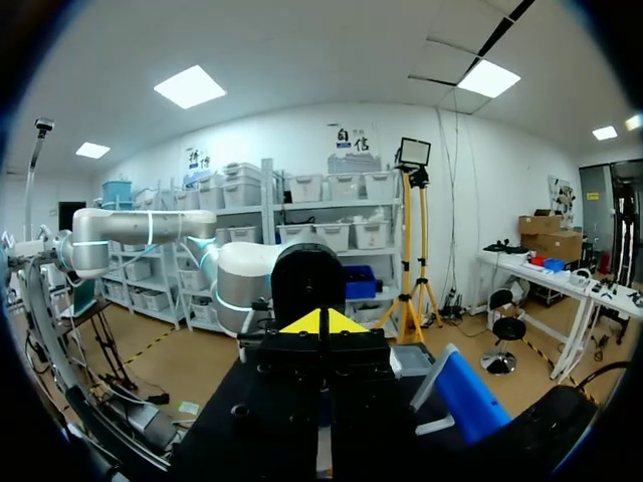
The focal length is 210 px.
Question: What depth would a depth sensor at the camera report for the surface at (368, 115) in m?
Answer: 2.21 meters.

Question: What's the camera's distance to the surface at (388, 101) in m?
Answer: 2.15 meters.

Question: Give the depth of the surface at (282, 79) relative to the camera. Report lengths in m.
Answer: 1.68 meters.

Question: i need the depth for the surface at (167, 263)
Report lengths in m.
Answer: 2.32 meters.

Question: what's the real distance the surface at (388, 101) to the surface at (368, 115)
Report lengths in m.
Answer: 0.34 meters.

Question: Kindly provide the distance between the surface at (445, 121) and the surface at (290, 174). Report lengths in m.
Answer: 2.11 meters.

